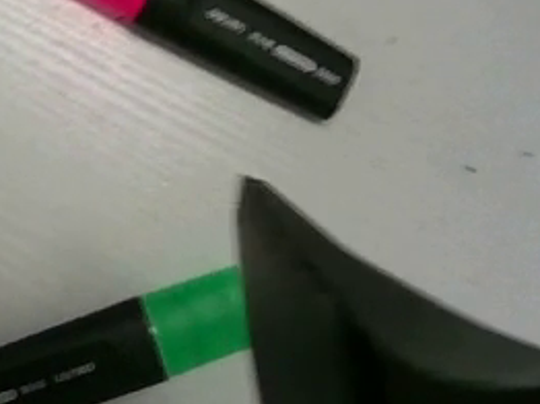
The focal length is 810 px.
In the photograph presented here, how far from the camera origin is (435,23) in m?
0.289

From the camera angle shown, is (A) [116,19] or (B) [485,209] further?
(B) [485,209]

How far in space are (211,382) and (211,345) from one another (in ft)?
0.070

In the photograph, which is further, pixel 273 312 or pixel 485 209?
pixel 485 209

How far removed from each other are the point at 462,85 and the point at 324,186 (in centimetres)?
6.1

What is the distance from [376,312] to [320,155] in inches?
7.53

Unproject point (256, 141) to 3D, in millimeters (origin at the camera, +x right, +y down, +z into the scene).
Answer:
(-5, -20, 273)

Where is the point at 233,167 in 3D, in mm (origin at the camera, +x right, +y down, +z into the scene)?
(-12, -11, 272)

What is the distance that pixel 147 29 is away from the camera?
0.253m

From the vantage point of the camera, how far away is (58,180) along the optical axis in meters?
0.256

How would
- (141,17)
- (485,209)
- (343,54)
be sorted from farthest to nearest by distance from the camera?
(485,209), (343,54), (141,17)

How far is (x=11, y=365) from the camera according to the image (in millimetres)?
244

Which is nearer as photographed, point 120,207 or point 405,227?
point 120,207

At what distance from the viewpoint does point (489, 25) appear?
0.967ft

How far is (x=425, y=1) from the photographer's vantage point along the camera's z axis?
28.8 centimetres

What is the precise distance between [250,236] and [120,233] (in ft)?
0.429

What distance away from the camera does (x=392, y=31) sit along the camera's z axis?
285mm

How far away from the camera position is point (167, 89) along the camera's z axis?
264 mm

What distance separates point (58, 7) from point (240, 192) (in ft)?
0.282

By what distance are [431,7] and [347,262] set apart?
0.201 meters

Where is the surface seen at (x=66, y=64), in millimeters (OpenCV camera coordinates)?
(-66, -44, 255)

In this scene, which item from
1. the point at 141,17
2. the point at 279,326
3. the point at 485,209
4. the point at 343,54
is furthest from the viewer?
the point at 485,209

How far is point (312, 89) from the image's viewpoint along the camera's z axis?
10.45 inches
